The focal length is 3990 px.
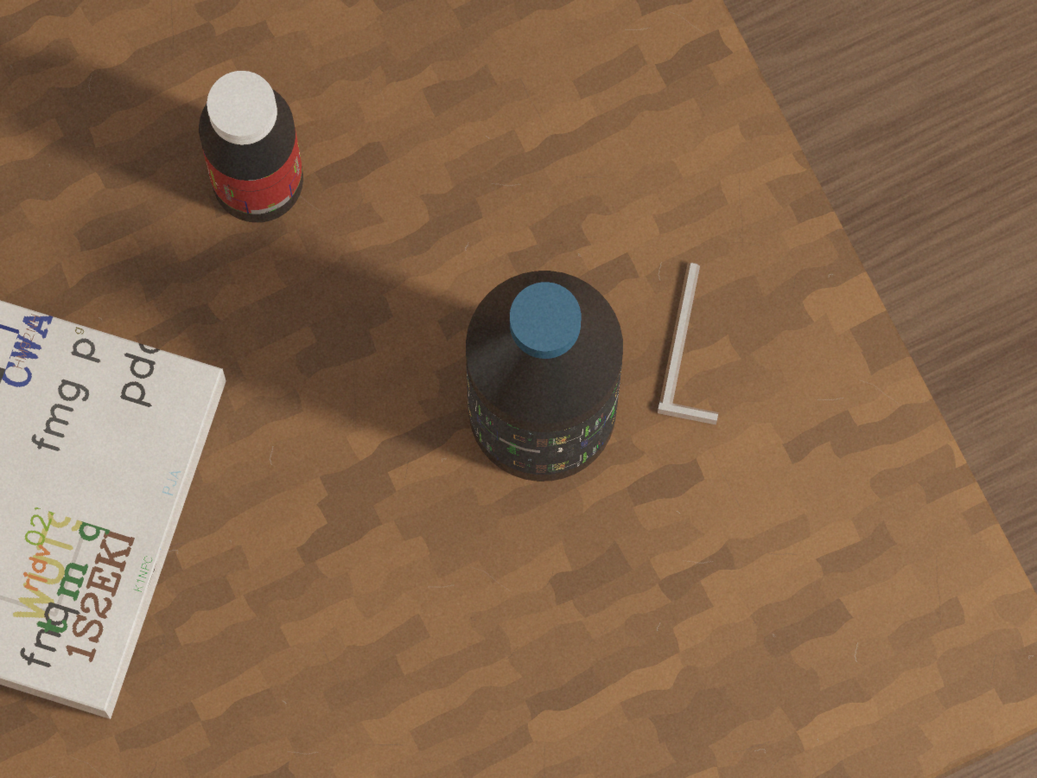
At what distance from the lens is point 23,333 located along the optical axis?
1.824 meters

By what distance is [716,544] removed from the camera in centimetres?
182.7

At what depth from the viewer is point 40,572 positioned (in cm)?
179.8

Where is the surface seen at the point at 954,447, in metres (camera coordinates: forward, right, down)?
(1.838, 0.201, 0.027)

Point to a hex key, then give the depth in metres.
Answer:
(677,354), 1.843 metres

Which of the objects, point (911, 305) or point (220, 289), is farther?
point (911, 305)

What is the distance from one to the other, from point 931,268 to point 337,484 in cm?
108.0

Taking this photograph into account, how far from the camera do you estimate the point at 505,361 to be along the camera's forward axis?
5.585ft

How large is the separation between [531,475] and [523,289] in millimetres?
138

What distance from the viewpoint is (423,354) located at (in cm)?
184.8

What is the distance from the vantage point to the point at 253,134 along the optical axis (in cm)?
175.2

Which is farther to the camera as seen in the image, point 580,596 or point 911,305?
point 911,305

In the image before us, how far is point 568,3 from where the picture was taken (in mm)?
1888

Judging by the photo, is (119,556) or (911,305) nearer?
(119,556)

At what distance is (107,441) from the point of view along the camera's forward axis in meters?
1.812

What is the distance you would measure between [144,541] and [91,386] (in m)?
0.076

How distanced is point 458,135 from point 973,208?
3.401ft

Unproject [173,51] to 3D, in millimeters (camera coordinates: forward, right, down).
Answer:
(1882, -163, -159)
